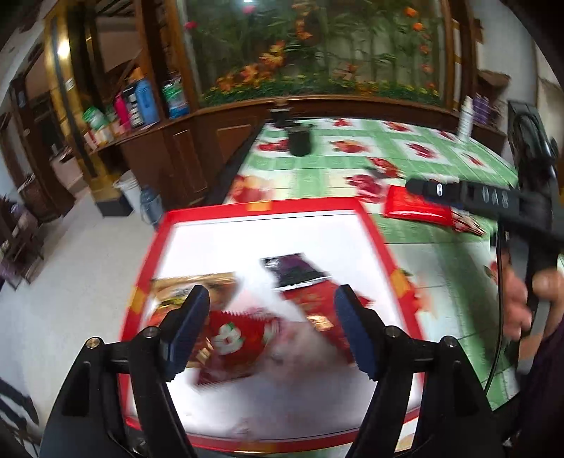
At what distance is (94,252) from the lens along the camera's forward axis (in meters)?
1.440

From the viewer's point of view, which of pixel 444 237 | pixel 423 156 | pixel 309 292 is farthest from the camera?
pixel 423 156

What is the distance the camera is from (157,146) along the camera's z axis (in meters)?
1.220

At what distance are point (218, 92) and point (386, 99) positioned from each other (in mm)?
1077

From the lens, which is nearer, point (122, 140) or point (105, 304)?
point (105, 304)

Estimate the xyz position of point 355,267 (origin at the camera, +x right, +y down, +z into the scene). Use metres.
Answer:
(0.090, 0.039, 0.217)

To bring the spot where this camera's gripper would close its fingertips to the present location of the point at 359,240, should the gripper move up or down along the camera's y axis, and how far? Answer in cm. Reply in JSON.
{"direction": "up", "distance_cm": 2.3}

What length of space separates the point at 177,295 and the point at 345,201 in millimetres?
225

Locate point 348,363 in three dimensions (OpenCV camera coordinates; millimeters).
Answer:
(63, 109, 145)

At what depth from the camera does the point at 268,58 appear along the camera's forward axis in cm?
98.6

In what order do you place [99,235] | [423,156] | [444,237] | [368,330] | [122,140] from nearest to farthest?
[368,330] → [444,237] → [423,156] → [122,140] → [99,235]

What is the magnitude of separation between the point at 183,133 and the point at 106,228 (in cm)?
125.8

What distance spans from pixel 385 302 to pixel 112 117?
2.107 m

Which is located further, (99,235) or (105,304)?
(99,235)

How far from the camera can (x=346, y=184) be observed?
345 mm

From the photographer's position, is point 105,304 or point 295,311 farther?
point 105,304

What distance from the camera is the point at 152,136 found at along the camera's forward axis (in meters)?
1.174

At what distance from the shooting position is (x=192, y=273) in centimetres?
22.7

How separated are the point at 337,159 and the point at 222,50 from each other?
1.214 m

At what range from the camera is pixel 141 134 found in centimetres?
115.8

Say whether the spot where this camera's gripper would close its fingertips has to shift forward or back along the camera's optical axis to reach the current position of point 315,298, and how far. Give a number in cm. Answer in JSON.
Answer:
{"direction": "forward", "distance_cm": 4.3}

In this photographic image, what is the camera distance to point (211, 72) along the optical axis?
3.598 feet

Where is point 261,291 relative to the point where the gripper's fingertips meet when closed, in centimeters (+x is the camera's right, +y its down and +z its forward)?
(-1.0, 2.5, 7.7)

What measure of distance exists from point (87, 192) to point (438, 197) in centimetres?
394.0

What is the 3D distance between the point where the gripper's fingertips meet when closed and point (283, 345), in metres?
0.071

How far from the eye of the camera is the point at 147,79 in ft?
3.351

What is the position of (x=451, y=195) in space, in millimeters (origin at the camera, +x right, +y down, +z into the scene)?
(136, -26, 121)
